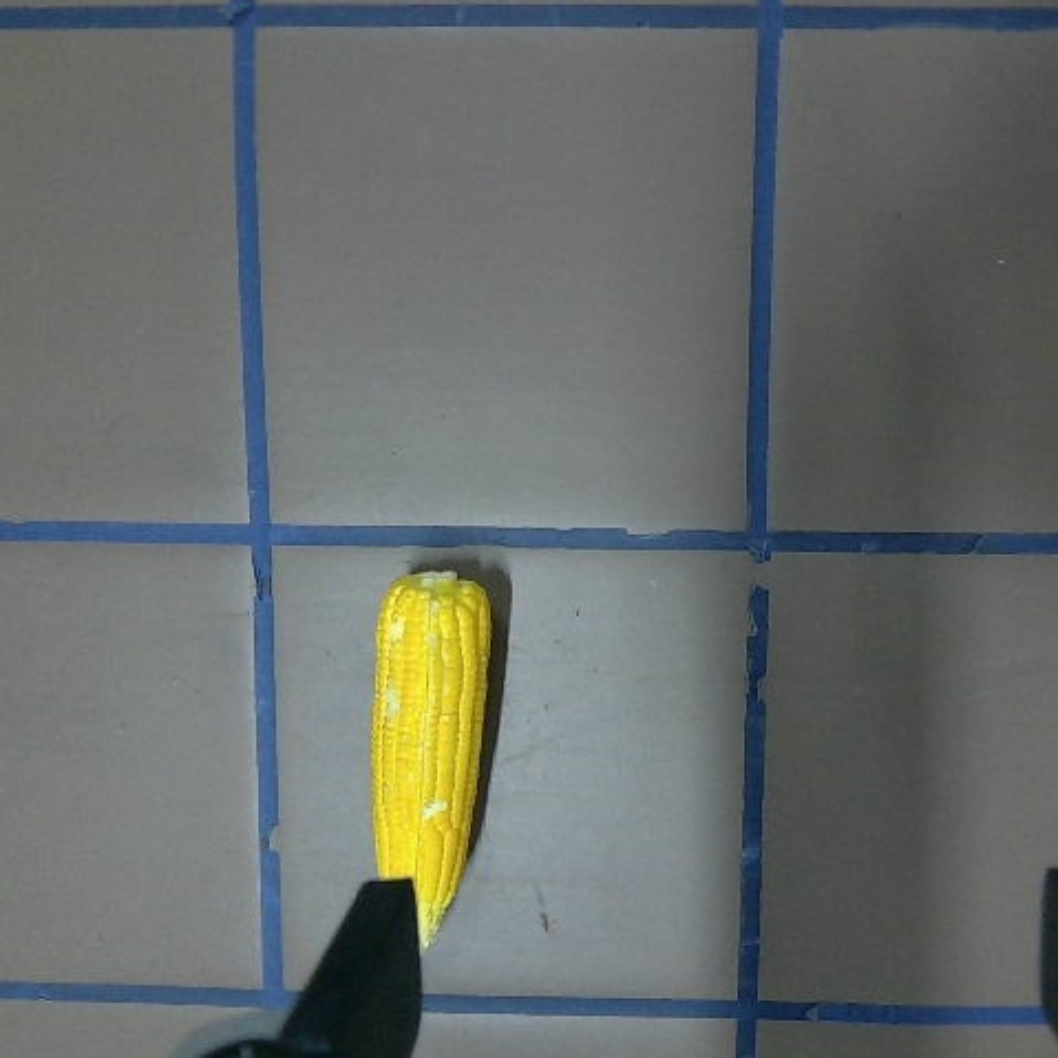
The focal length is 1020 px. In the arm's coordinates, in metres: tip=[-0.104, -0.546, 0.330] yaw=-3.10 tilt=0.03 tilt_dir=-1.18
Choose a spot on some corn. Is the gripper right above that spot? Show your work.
Corn: at (431, 628)
Going straight down, the gripper lands at: (682, 596)
Gap right in the image ≈ -0.110 m
Gap up in the image ≈ -0.005 m
Image right, in the arm's axes = (cos(yaw), sin(yaw)) = (cos(-3.10), sin(-3.10)) = (-0.999, -0.042)
Image up, in the arm's axes = (-sin(yaw), cos(yaw)) = (0.042, -0.999)
Move = gap right · image right + gap up · image up = -0.110 · (-0.999, -0.042) + (-0.005) · (0.042, -0.999) = (0.110, 0.010) m
Target = tip + move = (-0.104, -0.546) + (0.110, 0.010) = (0.006, -0.536) m
Distance to move = √(0.110² + 0.010²) = 0.110 m
Lined up (within 0.02 m)? 0.110 ≥ 0.02, so no
